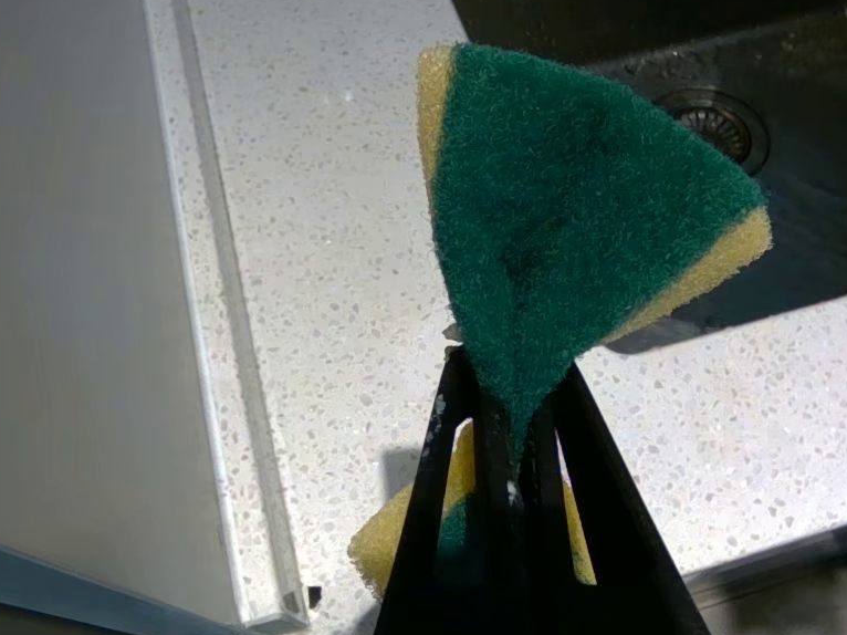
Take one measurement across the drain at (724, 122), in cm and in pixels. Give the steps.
Physical span: about 10.4 cm
Edges: (680, 89), (766, 153)
Span in the image = sqrt((766 - 680)^2 + (153 - 89)^2) = 107 px
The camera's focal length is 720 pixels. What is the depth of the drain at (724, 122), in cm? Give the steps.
Distance = focal length * physical span / span in the image = 720 * 10.4 / 107 = 70.0 cm
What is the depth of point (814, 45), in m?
0.719
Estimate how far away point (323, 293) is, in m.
0.356
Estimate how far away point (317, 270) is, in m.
0.362
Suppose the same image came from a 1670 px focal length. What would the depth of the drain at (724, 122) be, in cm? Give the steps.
Distance = focal length * physical span / span in the image = 1670 * 10.4 / 107 = 162.3 cm
